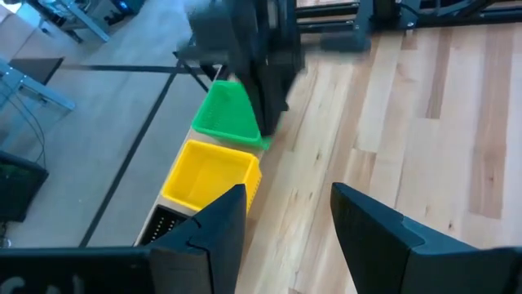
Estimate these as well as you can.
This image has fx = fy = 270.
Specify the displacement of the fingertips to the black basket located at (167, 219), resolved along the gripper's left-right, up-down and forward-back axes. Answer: left by 7.3 in, down by 8.9 in and forward by 12.2 in
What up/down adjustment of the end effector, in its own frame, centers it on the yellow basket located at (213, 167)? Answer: down by 6.3 in
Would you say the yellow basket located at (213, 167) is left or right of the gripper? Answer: left
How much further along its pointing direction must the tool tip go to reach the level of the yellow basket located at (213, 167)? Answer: 15.4 in
